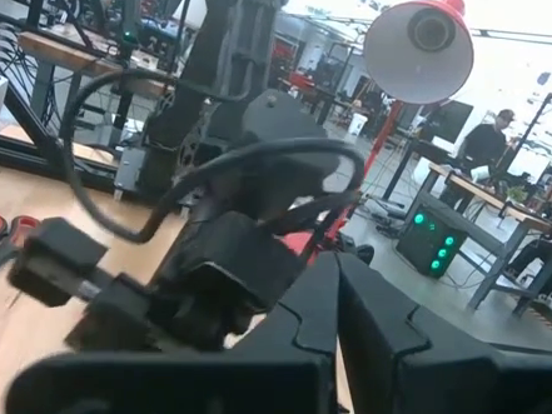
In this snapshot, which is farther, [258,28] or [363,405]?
[258,28]

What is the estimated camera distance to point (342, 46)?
17.145 feet

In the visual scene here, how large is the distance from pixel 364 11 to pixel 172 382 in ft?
19.053

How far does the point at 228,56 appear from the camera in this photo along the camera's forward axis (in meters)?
0.370

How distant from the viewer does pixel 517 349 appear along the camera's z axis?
2810 millimetres

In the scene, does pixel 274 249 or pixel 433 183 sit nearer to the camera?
pixel 274 249

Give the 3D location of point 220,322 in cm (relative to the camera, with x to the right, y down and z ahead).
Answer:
(-3.1, 6.4, 22.7)

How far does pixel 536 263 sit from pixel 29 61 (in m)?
4.011

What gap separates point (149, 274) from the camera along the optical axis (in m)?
0.497

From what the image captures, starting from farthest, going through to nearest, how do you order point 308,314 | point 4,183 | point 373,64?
point 4,183 → point 373,64 → point 308,314

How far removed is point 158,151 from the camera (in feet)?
2.141

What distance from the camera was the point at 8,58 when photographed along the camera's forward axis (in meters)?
1.696

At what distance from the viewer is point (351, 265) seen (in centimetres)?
9.4

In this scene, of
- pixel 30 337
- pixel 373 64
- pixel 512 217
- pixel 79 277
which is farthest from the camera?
pixel 512 217

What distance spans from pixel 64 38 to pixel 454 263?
3502 millimetres

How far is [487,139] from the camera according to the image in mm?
3806

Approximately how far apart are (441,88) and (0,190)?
57.2 cm

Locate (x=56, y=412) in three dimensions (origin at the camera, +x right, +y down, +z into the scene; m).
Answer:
(-0.019, 0.018, 0.036)

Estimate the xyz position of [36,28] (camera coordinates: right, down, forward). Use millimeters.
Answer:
(-1016, -762, 1764)

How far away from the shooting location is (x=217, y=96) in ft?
1.170

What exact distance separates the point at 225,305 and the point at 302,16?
5637 millimetres

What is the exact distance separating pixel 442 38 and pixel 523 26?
5113mm

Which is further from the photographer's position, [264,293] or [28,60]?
[28,60]
